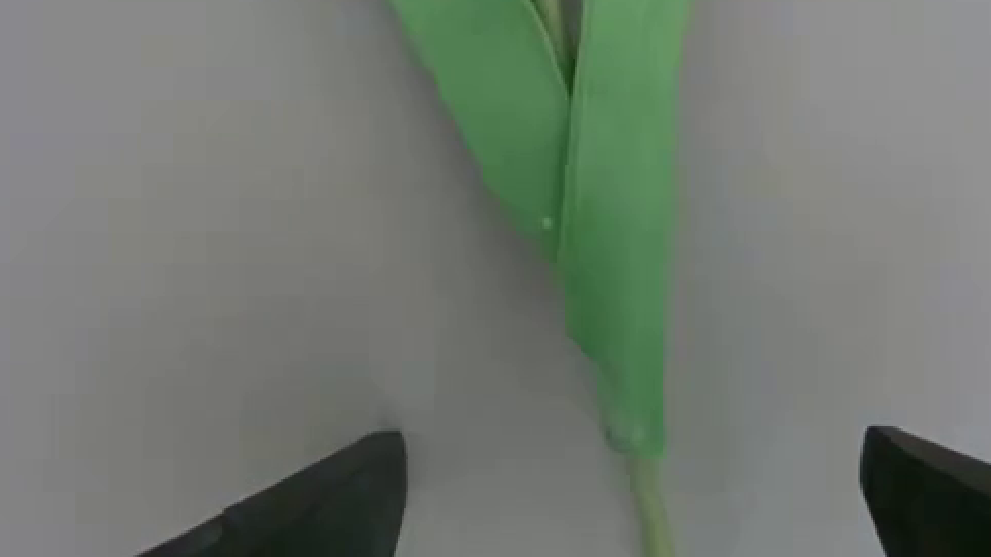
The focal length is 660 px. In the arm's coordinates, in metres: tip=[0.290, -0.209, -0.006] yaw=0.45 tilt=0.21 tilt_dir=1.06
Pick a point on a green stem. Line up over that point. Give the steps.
Green stem: pixel (657, 537)
Where the gripper would land: (632, 451)
Error right in the image ≈ 0.004 m
Error up in the image ≈ -0.015 m
Image right, in the arm's axes = (cos(yaw), sin(yaw)) = (cos(0.45), sin(0.45)) = (0.900, 0.435)
Image up, in the arm's axes = (-sin(yaw), cos(yaw)) = (-0.435, 0.900)
Move = error right * image right + error up * image up = 0.004 * (0.900, 0.435) + (-0.015) * (-0.435, 0.900) = (0.010, -0.012) m
New position = tip + move = (0.290, -0.209) + (0.010, -0.012) = (0.300, -0.221) m
Length of the move = sqrt(0.010^2 + (-0.012)^2) = 0.016 m
Lined up to begin with (within 0.02 m)? 0.016 < 0.02, so yes
